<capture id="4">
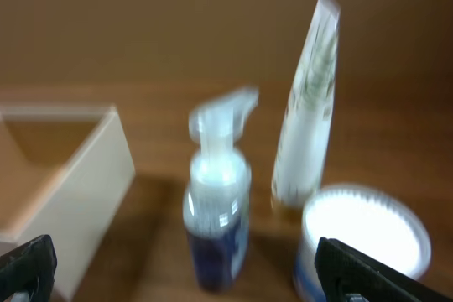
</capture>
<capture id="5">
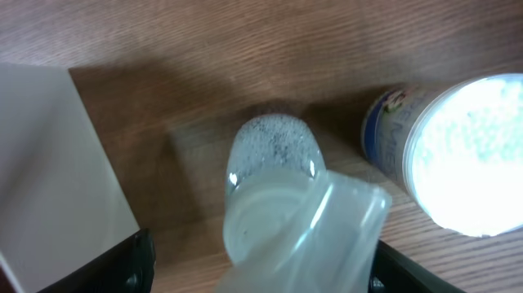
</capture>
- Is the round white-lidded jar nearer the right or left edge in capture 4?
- right
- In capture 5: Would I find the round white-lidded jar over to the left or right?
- right
